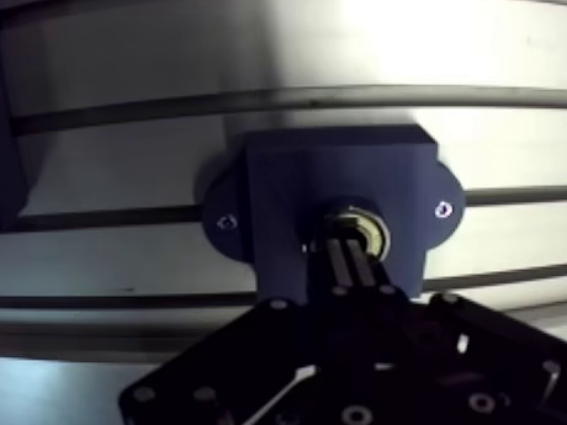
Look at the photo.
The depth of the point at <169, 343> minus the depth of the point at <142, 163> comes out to 4.6 centimeters.
